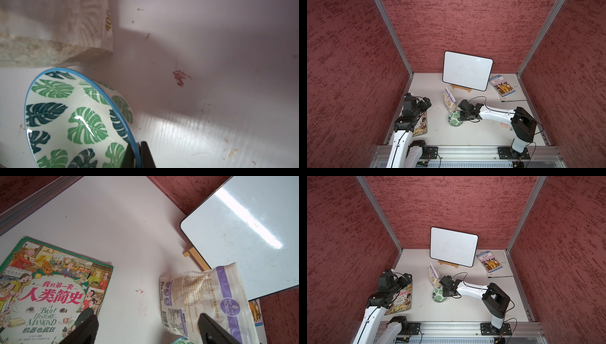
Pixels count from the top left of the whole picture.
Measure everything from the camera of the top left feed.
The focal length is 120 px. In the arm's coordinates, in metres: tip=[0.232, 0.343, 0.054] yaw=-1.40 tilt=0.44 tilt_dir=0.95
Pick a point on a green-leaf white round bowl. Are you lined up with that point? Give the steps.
Green-leaf white round bowl: at (79, 123)
Spot straight below the gripper: (148, 123)
Offset right in the picture ≈ -0.077 m
Offset up in the picture ≈ -0.006 m
Picture right, in the arm's axes = (cos(yaw), sin(yaw)) = (cos(-1.40), sin(-1.40)) = (0.170, -0.985)
Picture up, in the arm's axes = (-sin(yaw), cos(yaw)) = (0.985, 0.170)
Move = offset right * picture right + offset up * picture up = -0.077 * (0.170, -0.985) + (-0.006) * (0.985, 0.170) = (-0.019, 0.075) m
Target = tip + move = (0.232, 0.343) + (-0.019, 0.075) = (0.213, 0.418) m
Length of the move = sqrt((-0.019)^2 + 0.075^2) = 0.077 m
Lined up (within 0.02 m)? 0.077 >= 0.02, so no
